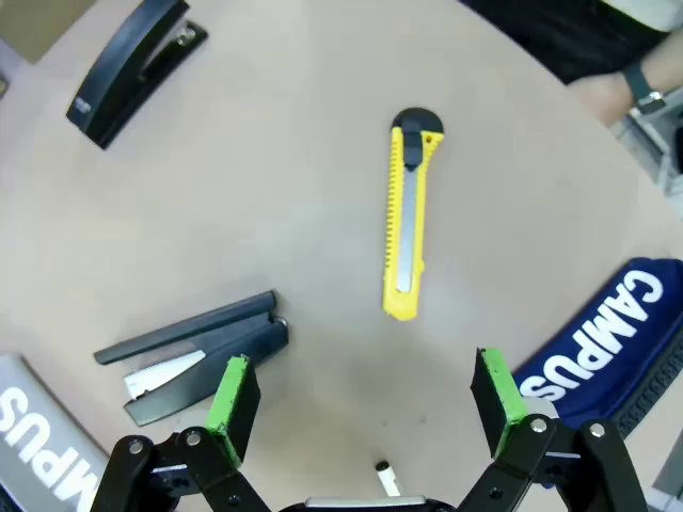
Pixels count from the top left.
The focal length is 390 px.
Q: Between the grey pouch at column 31, row 440 and the navy pouch at column 600, row 346, what's the distance? No need to be exact.
A: Just about 16 inches.
Q: How far does point column 391, row 59 lie from the point of view of this shot? No need to be exact.
A: 10 inches or so.
Q: Give me the depth of the grey pouch at column 31, row 440. No need to be exact.
A: It's 7 inches away.
Q: Estimate the camera's range to the navy pouch at column 600, row 346. No need to be exact.
A: I'd say 9 inches.
Q: Check whether the distance from the camera to point column 196, row 179 is below 20 inches. True or false?
A: True
